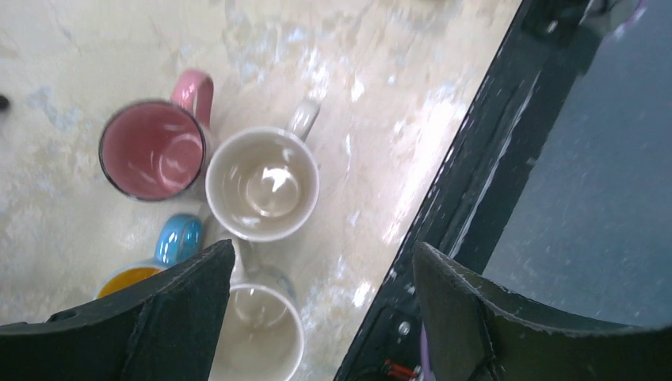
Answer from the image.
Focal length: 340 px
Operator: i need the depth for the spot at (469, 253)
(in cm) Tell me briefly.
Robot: Looks like 43.3 cm.
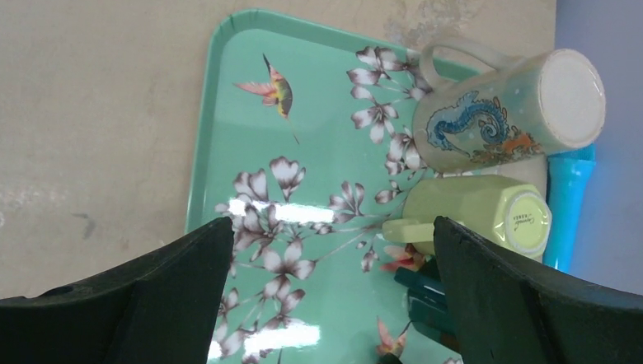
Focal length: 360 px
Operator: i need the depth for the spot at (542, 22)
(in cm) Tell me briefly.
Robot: Looks like 44.0 cm.
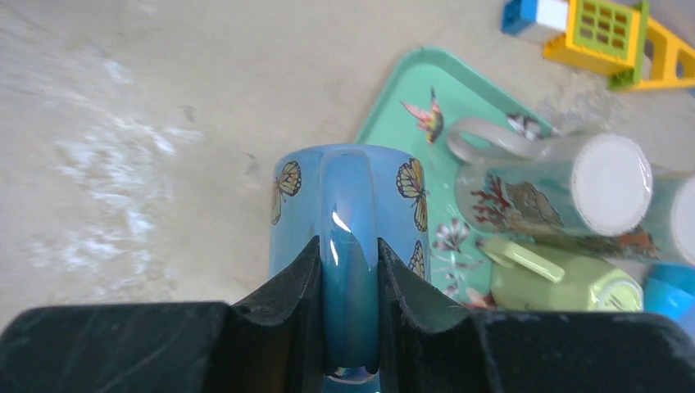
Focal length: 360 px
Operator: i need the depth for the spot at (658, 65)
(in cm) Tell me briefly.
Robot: Looks like 43.1 cm.
